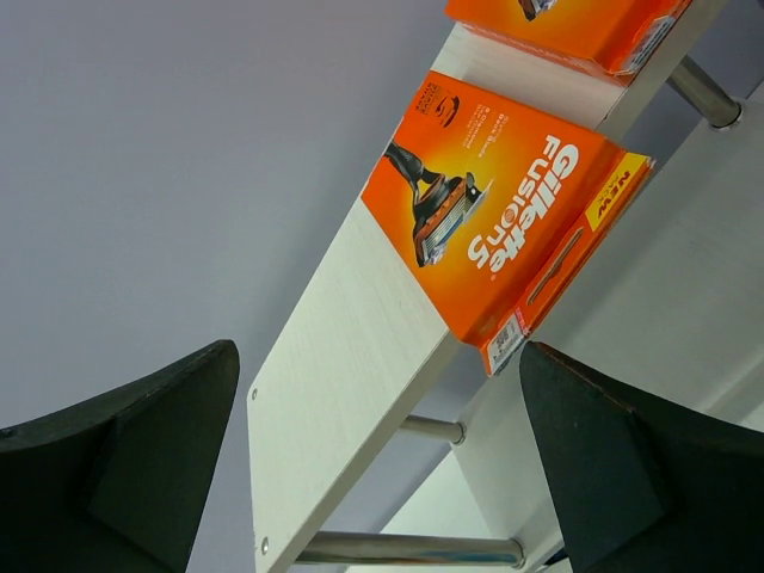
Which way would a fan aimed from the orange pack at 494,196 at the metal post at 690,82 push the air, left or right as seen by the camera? right
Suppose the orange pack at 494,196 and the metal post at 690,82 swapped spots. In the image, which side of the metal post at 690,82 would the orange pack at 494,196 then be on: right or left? right
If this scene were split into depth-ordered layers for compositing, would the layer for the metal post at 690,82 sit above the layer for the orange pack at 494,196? no
